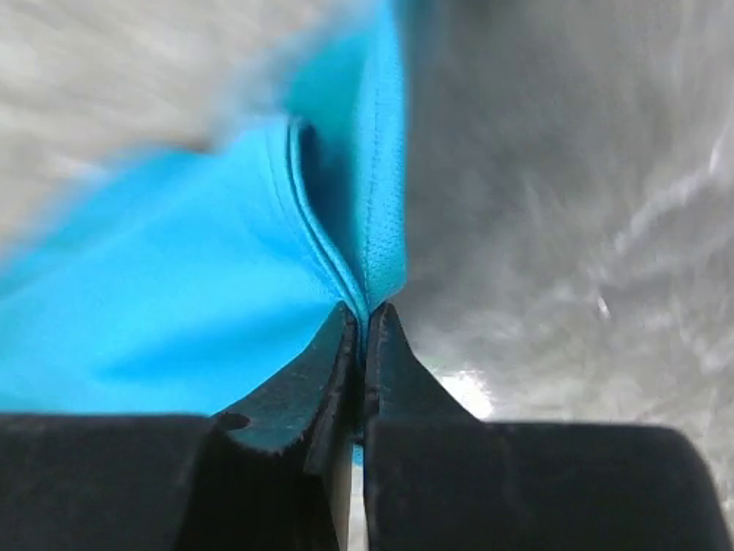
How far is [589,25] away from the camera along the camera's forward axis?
24.9 centimetres

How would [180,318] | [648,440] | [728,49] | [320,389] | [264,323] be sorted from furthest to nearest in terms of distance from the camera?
[180,318], [264,323], [728,49], [320,389], [648,440]

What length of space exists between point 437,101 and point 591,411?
16.7cm

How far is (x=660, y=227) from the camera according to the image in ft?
0.833

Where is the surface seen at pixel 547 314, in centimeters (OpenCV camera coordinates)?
(8.7, 1.9, 27.7)

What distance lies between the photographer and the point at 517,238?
0.901 ft

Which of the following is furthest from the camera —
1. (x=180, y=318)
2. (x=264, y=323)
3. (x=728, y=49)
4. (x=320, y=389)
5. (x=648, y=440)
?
(x=180, y=318)

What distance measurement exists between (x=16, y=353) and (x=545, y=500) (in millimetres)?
412

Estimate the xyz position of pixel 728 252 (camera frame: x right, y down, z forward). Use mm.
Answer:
(160, -10, 247)

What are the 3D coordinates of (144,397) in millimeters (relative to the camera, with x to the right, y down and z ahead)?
(-128, 70, 339)

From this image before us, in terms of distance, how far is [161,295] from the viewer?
1.036 feet

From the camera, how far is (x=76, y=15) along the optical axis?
1.090ft

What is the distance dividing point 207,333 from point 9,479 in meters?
0.283

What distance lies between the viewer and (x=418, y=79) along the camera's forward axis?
277mm

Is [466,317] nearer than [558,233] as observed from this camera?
No

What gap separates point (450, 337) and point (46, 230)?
0.258m

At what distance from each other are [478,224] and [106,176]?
0.724ft

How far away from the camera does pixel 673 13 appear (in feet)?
0.779

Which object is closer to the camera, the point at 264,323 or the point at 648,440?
the point at 648,440

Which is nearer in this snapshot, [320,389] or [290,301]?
[320,389]

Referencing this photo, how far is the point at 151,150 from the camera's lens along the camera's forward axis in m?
0.331

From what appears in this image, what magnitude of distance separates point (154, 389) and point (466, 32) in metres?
0.255

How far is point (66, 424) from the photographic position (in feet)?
0.116
